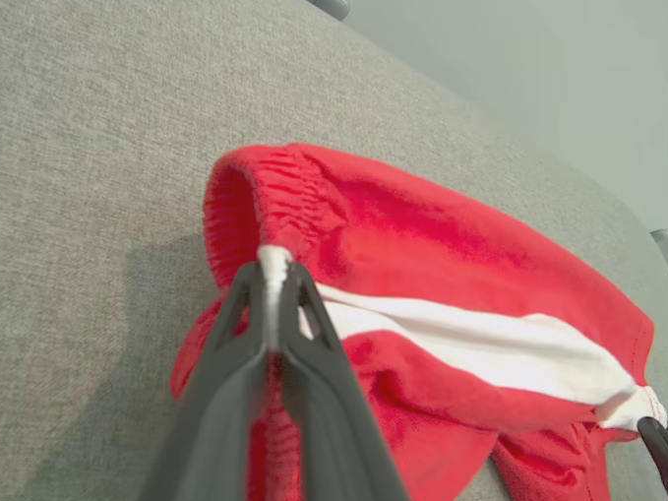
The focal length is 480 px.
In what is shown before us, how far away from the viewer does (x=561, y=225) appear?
1.257 ft

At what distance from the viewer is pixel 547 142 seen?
881 millimetres

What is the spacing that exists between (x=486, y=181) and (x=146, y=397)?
0.874 feet

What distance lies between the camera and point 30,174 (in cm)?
12.8

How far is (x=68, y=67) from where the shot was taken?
150 millimetres

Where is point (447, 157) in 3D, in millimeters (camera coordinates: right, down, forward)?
(68, -56, 308)

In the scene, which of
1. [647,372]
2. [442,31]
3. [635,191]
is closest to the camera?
[647,372]

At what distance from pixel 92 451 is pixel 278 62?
191 millimetres

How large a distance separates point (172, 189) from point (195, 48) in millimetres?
75

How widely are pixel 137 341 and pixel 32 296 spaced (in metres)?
0.03

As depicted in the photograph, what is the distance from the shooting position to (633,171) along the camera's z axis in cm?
97.5

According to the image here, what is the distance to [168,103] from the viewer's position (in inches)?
6.84

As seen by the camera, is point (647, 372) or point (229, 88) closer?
point (229, 88)

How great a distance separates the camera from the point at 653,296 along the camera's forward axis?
470mm

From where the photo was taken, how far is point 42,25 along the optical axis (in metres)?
0.15

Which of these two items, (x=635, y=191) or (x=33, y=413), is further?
(x=635, y=191)

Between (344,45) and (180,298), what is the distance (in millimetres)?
219

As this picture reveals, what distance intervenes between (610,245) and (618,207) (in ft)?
0.38

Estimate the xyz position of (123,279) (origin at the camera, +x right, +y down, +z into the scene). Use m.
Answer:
(-0.062, 0.008, 0.135)

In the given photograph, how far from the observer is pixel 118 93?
160 mm

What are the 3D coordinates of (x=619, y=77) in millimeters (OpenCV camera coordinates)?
(409, -251, 761)

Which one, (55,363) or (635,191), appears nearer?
(55,363)

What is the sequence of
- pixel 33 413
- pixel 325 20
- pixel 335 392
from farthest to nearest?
pixel 325 20
pixel 33 413
pixel 335 392
